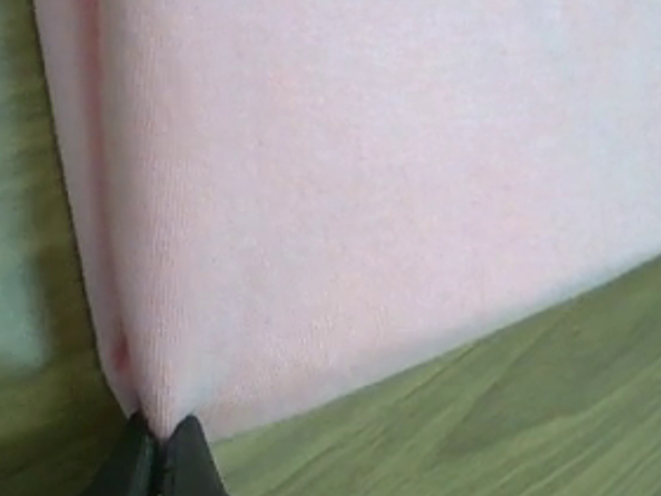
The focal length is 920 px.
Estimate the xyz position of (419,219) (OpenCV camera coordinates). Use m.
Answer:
(0.016, -0.005, 0.177)

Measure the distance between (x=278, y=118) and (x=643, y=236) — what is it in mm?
113

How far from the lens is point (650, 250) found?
0.762 feet

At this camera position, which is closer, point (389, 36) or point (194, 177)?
point (194, 177)

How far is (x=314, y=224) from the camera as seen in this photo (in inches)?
6.27

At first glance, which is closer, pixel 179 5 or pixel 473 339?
pixel 179 5

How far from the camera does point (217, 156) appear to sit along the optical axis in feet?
0.47

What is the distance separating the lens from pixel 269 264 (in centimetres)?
15.3

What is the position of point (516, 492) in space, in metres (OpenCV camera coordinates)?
(0.043, 0.058, 0.222)

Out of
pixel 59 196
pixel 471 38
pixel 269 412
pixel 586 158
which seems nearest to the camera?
pixel 59 196

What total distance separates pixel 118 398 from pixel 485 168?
0.09 m

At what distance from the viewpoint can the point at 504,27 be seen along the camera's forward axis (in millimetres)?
187

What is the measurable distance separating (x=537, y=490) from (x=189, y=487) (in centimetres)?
14.1

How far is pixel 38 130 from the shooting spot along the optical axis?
0.13 metres

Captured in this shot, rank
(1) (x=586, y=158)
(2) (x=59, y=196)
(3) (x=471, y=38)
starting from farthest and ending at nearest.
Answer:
1. (1) (x=586, y=158)
2. (3) (x=471, y=38)
3. (2) (x=59, y=196)

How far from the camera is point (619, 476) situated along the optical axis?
25.1 centimetres

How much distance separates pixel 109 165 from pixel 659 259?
16.5cm

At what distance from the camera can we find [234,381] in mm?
150

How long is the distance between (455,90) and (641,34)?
2.39 inches

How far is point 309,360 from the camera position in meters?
0.16

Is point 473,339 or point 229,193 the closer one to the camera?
point 229,193

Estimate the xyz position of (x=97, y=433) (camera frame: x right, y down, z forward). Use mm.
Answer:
(-37, 30, 143)

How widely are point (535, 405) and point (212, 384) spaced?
0.10 meters
